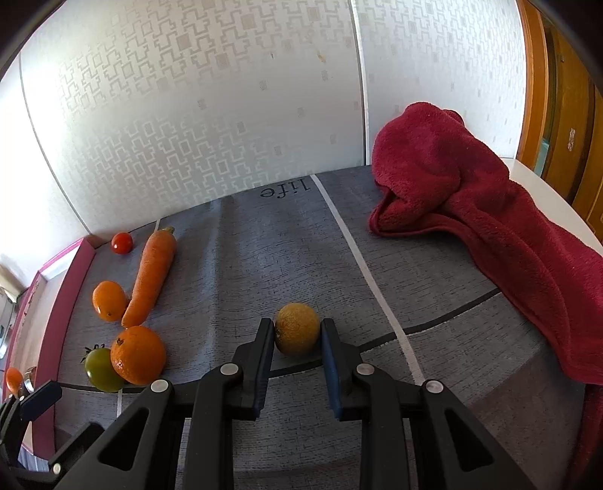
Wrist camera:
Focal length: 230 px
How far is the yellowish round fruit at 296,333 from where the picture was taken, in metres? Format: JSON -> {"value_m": 0.109}
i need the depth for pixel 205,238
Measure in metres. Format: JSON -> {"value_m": 0.203}
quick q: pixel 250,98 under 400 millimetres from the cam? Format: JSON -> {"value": true}
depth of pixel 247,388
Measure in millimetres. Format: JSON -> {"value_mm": 71}
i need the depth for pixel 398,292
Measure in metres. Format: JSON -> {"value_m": 0.136}
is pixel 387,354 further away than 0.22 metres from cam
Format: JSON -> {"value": false}
